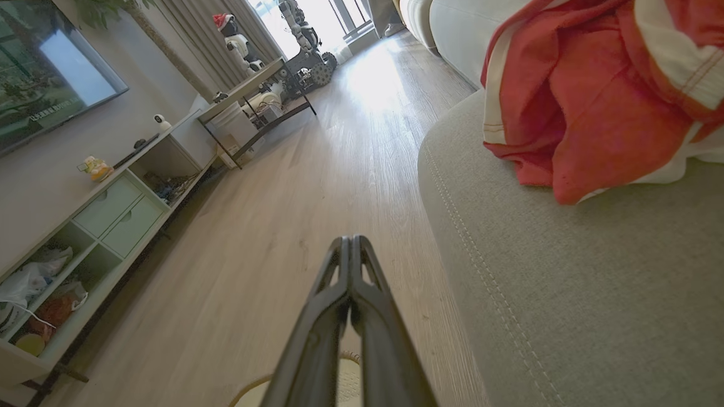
[INFO] distance pixel (446, 332) to pixel (134, 90) (m): 2.81
[INFO] pixel (134, 90) camera range (m): 2.29
[INFO] deeper object, pixel (112, 87) vs pixel (211, 345): pixel (112, 87)
[INFO] pixel (292, 257) observed depth (m): 1.05
[INFO] closer: pixel (161, 122) or pixel (559, 329): pixel (559, 329)
[INFO] pixel (446, 332) z distance from camera (m): 0.59
